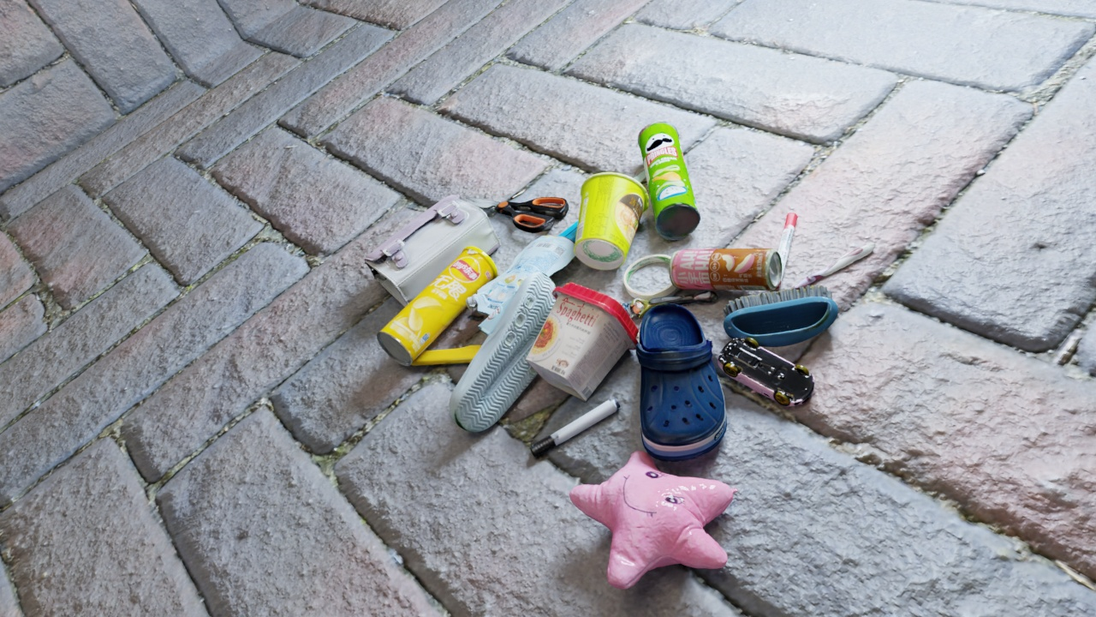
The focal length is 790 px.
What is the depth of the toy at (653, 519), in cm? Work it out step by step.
Edges: (569, 493), (734, 493)
True size across the view ≈ 18.4 cm
Apparent size = 734 - 569 = 165 px
Distance from the camera = focal length × true size / apparent size = 790 × 18.4 / 165 = 88.1 cm
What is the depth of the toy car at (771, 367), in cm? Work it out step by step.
Edges: (722, 348), (811, 396)
True size across the view ≈ 12.5 cm
Apparent size = √((811 - 722)² + (396 - 348)²) = 101 px
Distance from the camera = focal length × true size / apparent size = 790 × 12.5 / 101 = 97.8 cm
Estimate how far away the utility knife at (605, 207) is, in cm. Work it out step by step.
Edges: (610, 171), (610, 253)
True size across the view ≈ 13.7 cm
Apparent size = 253 - 171 = 82 px
Distance from the camera = focal length × true size / apparent size = 790 × 13.7 / 82 = 132.0 cm
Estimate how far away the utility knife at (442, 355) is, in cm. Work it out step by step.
Edges: (413, 362), (475, 354)
True size across the view ≈ 9.6 cm
Apparent size = √((475 - 413)² + (362 - 354)²) = 63 px
Distance from the camera = focal length × true size / apparent size = 790 × 9.6 / 63 = 120.4 cm
